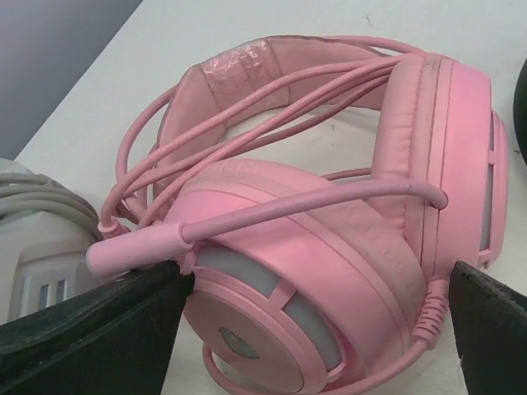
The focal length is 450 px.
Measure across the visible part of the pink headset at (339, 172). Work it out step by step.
Physical size ≈ 13.5 cm
Opposite edges: (195, 331), (445, 57)
Size in pixels = √((445 - 195)² + (331 - 57)²) = 371 px
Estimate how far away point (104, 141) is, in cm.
29.1
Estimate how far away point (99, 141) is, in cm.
29.1
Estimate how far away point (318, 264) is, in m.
0.118
